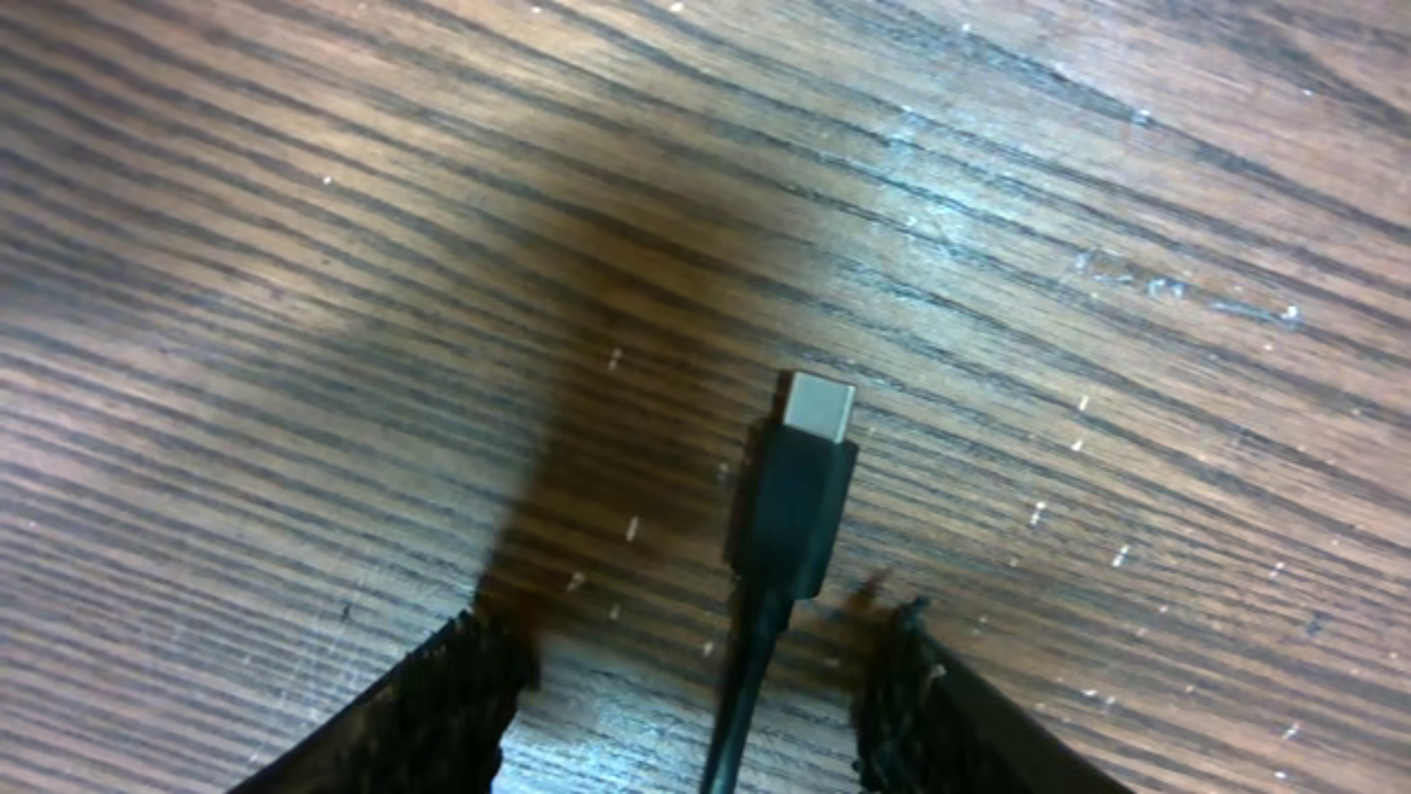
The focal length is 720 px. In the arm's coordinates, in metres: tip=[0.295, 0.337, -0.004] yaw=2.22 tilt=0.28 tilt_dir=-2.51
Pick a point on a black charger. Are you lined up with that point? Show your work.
Black charger: pixel (788, 519)
Where the gripper would land: (697, 643)
Error right in the image ≈ 0.013 m
Error up in the image ≈ 0.018 m
Image right, in the arm's axes = (cos(yaw), sin(yaw)) = (cos(2.22), sin(2.22)) = (-0.605, 0.797)
Image up, in the arm's axes = (-sin(yaw), cos(yaw)) = (-0.797, -0.605)
Move = error right × image right + error up × image up = 0.013 × (-0.605, 0.797) + 0.018 × (-0.797, -0.605) = (-0.022, -0.001) m
Target = tip + move = (0.295, 0.337) + (-0.022, -0.001) = (0.273, 0.336) m
Length of the move = √((-0.022)² + (-0.001)²) = 0.022 m
Lined up (within 0.02 m)? 0.022 ≥ 0.02, so no
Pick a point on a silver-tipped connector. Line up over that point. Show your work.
Silver-tipped connector: pixel (814, 420)
Where the gripper would land: (697, 643)
Error right in the image ≈ 0.016 m
Error up in the image ≈ 0.032 m
Image right, in the arm's axes = (cos(yaw), sin(yaw)) = (cos(2.22), sin(2.22)) = (-0.605, 0.797)
Image up, in the arm's axes = (-sin(yaw), cos(yaw)) = (-0.797, -0.605)
Move = error right × image right + error up × image up = 0.016 × (-0.605, 0.797) + 0.032 × (-0.797, -0.605) = (-0.035, -0.007) m
Target = tip + move = (0.295, 0.337) + (-0.035, -0.007) = (0.260, 0.330) m
Length of the move = √((-0.035)² + (-0.007)²) = 0.036 m
Lined up to begin with (within 0.02 m)? 0.036 ≥ 0.02, so no
